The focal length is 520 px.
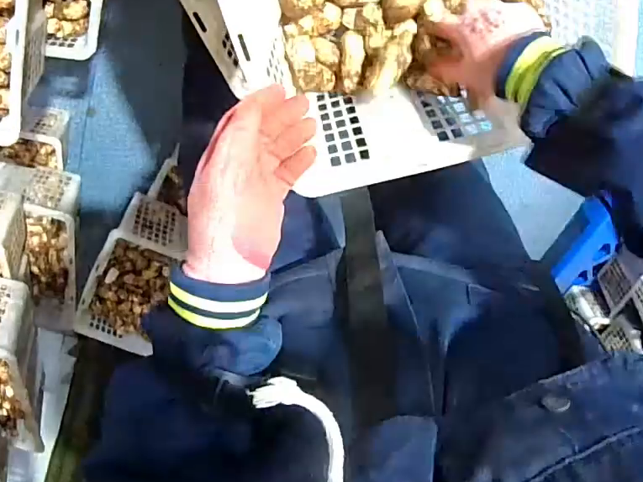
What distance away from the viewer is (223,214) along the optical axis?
332 mm

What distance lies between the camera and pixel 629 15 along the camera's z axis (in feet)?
1.230

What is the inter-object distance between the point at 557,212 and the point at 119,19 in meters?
1.295

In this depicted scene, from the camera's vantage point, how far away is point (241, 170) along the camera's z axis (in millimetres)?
333

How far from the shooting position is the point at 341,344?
0.416 m

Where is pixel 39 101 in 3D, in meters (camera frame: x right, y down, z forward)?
(-0.644, -0.303, 1.019)

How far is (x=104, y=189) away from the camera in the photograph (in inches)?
45.29

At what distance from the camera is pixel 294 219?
59.2 cm

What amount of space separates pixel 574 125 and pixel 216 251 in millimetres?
266

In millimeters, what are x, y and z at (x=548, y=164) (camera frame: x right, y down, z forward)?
(186, -59, 392)

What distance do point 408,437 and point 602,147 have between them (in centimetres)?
23.1

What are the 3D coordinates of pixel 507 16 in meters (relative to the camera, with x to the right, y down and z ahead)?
(0.160, -0.189, 0.391)

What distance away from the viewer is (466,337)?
1.328 ft

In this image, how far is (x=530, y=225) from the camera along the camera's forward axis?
4.832 ft

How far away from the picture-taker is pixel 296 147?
1.271ft
